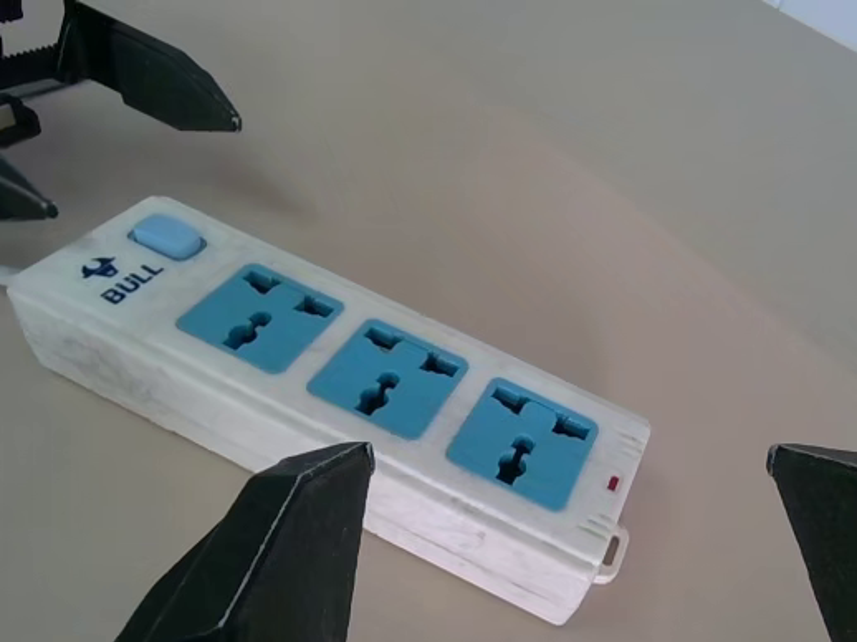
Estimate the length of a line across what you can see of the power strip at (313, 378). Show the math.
True span ≈ 19.3 cm
Edges: (58, 251), (626, 535)
Apparent span = √((626 − 58)² + (535 − 251)²) = 635 px
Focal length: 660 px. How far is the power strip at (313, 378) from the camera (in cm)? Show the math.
Distance from the camera = focal length × true span ÷ apparent span = 660 × 19.3 ÷ 635 = 20.1 cm
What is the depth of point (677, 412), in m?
0.259
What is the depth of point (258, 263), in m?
0.212
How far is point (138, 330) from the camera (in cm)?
18.5
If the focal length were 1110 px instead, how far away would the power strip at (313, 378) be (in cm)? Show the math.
Distance from the camera = focal length × true span ÷ apparent span = 1110 × 19.3 ÷ 635 = 33.7 cm
